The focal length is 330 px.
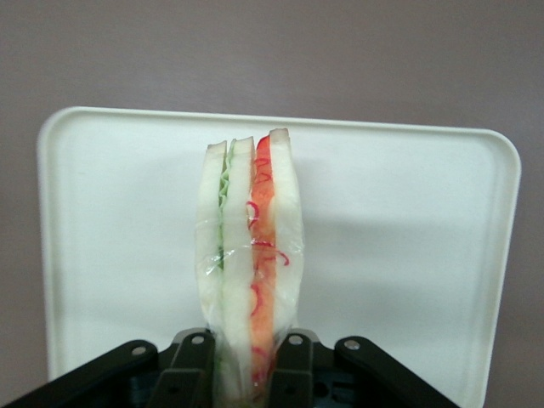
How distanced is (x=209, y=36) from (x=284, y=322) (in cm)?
22.9

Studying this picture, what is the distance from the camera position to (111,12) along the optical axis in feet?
0.839

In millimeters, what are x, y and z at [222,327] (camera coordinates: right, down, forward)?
(-20, 46, 126)

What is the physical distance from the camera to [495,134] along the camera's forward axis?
26.8 centimetres

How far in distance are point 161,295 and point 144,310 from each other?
21 mm

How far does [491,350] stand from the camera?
0.292m

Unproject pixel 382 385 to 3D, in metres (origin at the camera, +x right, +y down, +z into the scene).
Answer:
(0.031, 0.050, 0.093)

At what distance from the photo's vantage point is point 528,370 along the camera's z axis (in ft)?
0.976

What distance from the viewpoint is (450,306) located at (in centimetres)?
28.9

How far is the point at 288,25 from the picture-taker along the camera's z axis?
25.9cm

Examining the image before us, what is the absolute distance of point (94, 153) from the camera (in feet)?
0.876

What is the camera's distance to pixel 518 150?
27.3 cm

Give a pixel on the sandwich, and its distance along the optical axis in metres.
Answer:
(251, 256), 0.140 metres

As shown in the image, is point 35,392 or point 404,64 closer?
point 35,392

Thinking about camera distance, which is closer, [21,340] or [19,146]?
[19,146]

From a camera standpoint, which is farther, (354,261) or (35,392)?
(354,261)

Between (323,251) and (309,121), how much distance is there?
10.9 centimetres

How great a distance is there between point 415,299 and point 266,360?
0.707ft

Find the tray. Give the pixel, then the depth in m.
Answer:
(408, 256), 0.283 m
